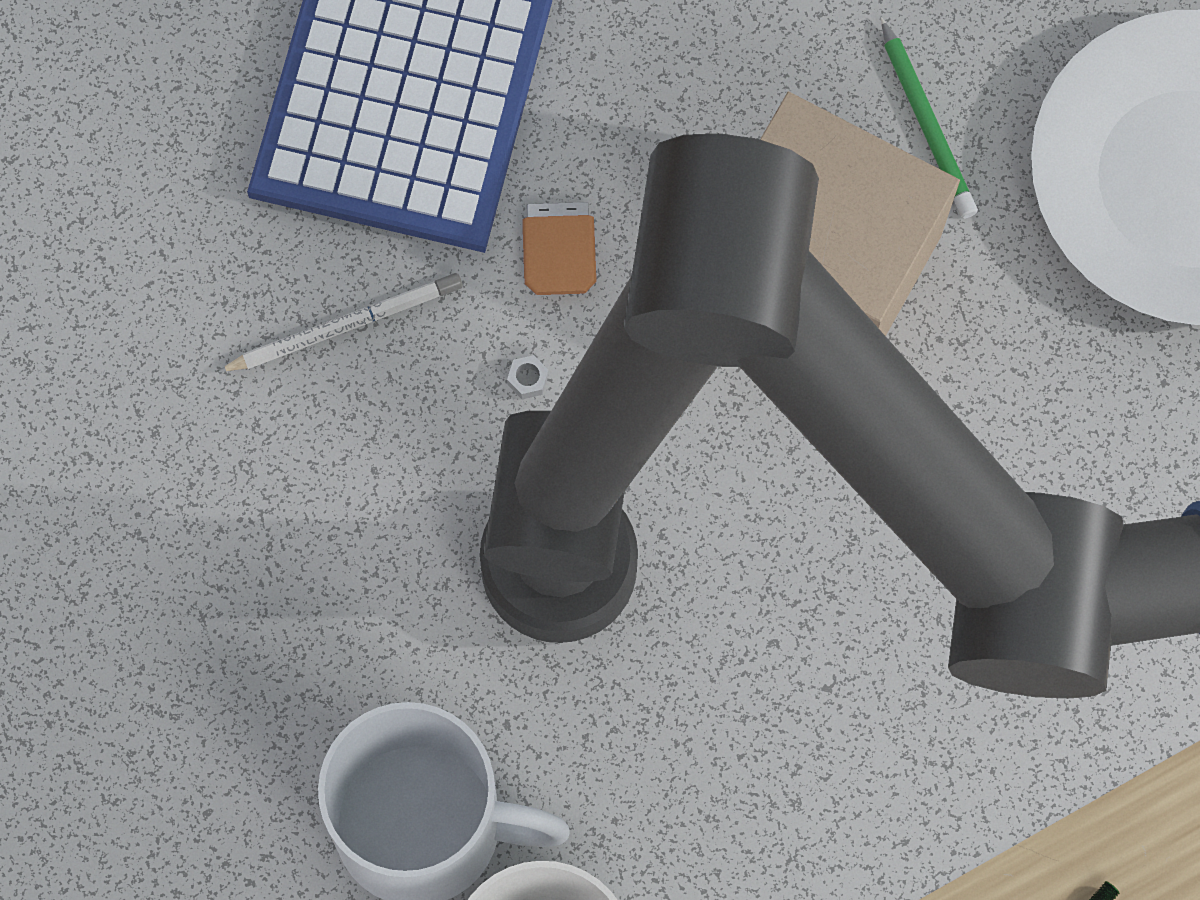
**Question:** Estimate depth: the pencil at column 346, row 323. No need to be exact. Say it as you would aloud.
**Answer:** one hundred sixty-six centimetres

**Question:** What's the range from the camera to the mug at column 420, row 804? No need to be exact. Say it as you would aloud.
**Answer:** one hundred fifty-nine centimetres

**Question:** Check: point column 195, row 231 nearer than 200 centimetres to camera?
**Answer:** yes

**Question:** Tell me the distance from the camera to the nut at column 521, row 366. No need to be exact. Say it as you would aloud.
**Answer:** one hundred sixty-five centimetres

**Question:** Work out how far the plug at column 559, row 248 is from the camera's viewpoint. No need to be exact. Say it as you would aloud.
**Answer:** one hundred sixty-seven centimetres

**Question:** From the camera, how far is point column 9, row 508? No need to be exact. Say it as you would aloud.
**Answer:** one hundred sixty-four centimetres

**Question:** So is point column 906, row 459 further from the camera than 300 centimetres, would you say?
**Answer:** no

